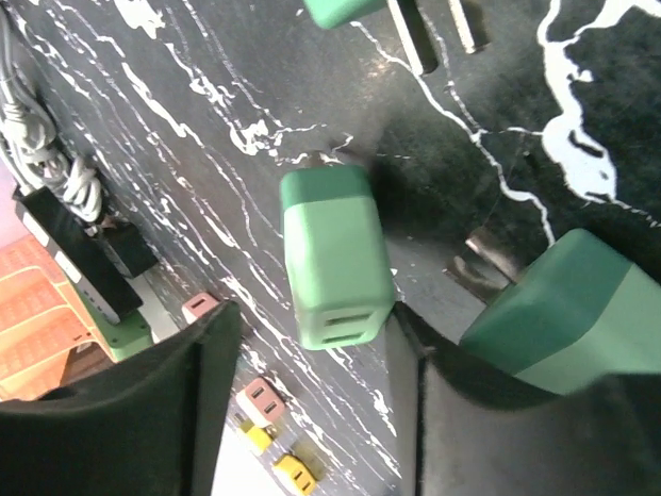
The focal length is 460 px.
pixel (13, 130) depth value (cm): 43.5
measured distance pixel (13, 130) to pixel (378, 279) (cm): 45.6
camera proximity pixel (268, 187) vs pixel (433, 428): pixel (433, 428)
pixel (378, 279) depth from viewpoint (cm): 12.5
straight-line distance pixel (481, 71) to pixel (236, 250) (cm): 20.9
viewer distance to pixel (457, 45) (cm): 10.2
